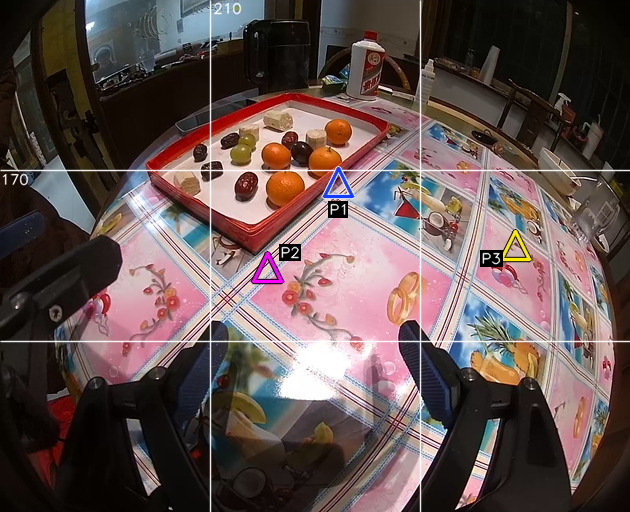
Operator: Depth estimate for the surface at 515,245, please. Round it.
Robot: 23 centimetres
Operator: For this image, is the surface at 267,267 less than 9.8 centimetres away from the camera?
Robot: No
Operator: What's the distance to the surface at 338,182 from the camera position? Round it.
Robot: 26 centimetres
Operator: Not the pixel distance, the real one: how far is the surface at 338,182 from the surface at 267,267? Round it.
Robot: 13 centimetres
